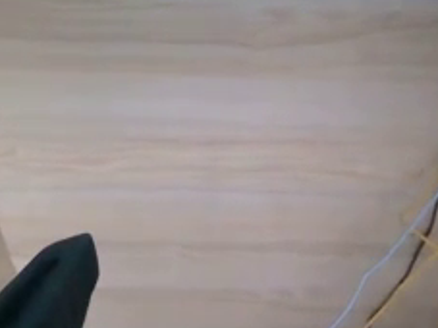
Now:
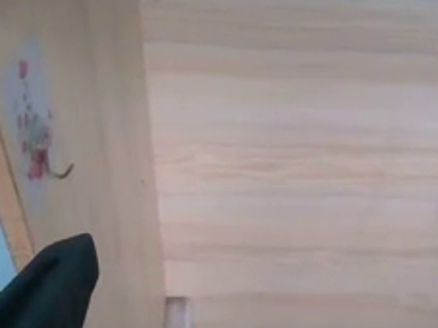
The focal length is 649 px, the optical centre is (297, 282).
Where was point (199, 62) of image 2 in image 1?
out of view
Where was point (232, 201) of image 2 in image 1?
[64, 195]
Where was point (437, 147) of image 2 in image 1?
[258, 139]
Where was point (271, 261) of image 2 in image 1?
[118, 255]
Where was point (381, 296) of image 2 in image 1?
[240, 290]
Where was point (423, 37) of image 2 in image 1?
[216, 28]
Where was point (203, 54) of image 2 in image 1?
out of view
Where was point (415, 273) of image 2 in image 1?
[269, 267]
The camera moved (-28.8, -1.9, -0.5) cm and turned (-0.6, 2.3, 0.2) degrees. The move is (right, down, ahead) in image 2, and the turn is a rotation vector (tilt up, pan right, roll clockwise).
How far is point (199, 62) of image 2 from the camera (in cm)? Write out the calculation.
Same point in image 1: out of view, so can't triangulate
Depth by eye ~ 78.6 cm
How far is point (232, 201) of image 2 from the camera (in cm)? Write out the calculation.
Same point in image 1: (64, 195)
Lens distortion: small
Without the rotation = (64, 195) rotated by (0.6, -2.3, -0.2) degrees = (33, 188)
Disparity in x = 33 - 232 = -199 px
Pixels from centre = 33 - 297 = -264 px
Depth = (focal length * move right - pixels from centre * move ahead) / disparity = (649 * (-28.8) - (-264) * (-0.5)) / (-199) = (-18691.2 - 132) / (-199) = -18823.2 / (-199) = 94.6 cm
